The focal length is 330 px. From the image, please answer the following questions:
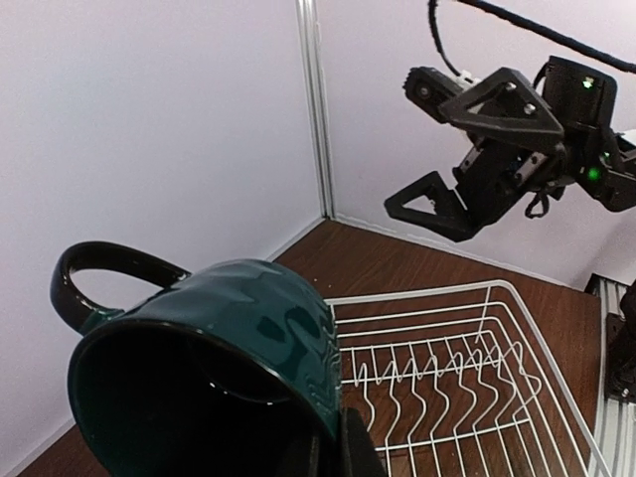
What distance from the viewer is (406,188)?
0.267 meters

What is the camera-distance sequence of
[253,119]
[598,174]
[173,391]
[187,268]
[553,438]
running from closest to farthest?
[173,391] → [598,174] → [553,438] → [187,268] → [253,119]

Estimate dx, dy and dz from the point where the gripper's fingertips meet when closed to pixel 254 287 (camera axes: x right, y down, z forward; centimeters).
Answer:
(-2.3, -4.1, 0.9)

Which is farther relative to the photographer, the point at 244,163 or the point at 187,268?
the point at 244,163

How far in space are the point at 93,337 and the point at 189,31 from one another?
59.9 centimetres

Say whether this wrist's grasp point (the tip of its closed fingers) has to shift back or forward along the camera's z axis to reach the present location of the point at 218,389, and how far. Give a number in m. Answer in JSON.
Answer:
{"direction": "forward", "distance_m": 0.057}

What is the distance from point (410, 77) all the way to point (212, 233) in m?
0.499

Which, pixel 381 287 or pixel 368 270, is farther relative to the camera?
pixel 368 270

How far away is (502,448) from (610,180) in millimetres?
350

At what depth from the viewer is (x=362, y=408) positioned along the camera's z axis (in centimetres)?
43.7

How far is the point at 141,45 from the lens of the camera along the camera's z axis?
16.24 inches

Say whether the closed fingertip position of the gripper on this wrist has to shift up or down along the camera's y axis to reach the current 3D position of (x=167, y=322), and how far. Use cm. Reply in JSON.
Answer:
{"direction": "up", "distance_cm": 3.5}

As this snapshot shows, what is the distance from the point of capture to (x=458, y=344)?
506 millimetres

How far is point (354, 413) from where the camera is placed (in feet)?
0.280

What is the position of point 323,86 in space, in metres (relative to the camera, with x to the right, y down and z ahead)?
(-0.008, -0.395, 0.752)

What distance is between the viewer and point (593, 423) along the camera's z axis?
1.094 feet

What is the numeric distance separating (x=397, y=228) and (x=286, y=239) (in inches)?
10.98

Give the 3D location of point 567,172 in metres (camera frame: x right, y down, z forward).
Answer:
(0.220, -0.070, 0.246)

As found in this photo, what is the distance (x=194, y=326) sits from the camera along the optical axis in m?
0.072

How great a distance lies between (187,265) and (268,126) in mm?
342

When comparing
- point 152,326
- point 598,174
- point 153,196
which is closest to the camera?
point 152,326

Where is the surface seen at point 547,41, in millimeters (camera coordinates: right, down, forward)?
(388, -366, 423)

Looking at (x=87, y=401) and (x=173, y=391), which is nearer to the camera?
(x=87, y=401)

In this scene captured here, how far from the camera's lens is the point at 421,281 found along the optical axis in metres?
0.649

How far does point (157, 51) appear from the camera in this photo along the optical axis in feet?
1.443

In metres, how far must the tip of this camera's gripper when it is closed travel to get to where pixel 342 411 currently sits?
0.011

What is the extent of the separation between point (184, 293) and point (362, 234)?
0.740m
